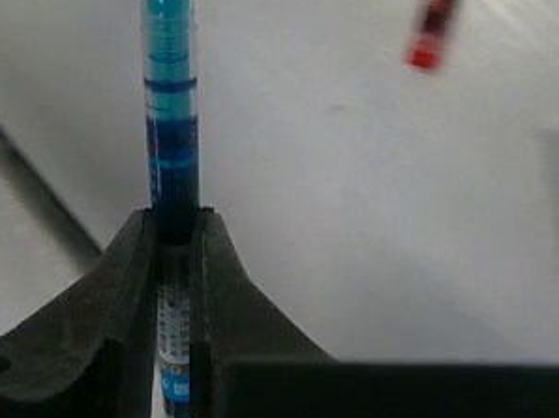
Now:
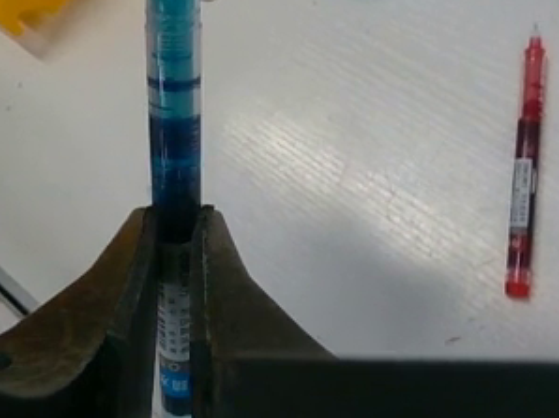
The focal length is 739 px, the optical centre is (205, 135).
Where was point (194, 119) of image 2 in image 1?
moved
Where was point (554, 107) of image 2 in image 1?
out of view
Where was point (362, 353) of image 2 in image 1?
[233, 112]
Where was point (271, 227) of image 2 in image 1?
out of view
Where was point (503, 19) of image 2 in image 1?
out of view
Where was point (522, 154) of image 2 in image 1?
out of view
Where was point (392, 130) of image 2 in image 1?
out of view
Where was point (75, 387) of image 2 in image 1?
on the gripper
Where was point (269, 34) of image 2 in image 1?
out of view
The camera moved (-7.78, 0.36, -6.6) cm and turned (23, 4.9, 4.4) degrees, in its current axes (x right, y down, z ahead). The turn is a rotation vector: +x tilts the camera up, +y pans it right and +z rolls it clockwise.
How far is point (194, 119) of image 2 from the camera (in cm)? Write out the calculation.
Match in image 1: it moved, so can't triangulate
Depth by eye ≈ 13.2 cm
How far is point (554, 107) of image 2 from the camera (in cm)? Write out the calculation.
Match in image 1: out of view, so can't triangulate
Depth by eye ≈ 32.1 cm
